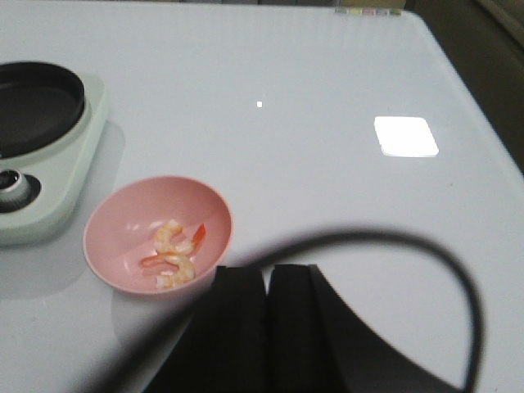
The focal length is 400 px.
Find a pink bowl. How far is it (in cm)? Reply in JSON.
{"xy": [123, 225], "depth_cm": 40.3}
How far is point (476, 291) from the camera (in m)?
0.407
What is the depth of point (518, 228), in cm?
46.1
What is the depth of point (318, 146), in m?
0.539
